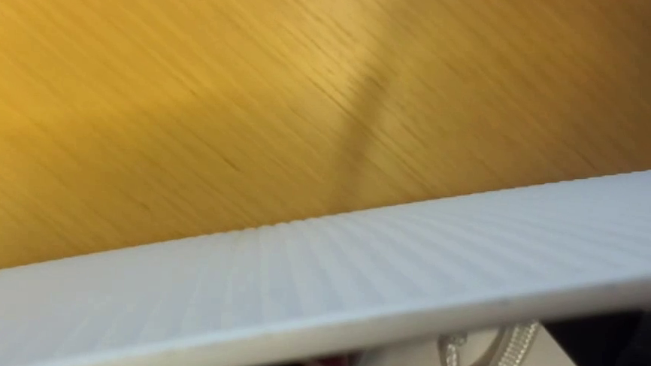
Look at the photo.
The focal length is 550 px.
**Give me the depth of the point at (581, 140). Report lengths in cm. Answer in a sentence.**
The depth is 25.4 cm.

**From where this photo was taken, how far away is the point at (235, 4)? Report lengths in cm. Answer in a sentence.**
I'd say 23.2 cm.

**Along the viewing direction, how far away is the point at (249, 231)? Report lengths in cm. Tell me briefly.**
Close to 22.1 cm.

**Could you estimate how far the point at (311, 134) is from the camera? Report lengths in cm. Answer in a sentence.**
The point at (311, 134) sits about 23.8 cm away.

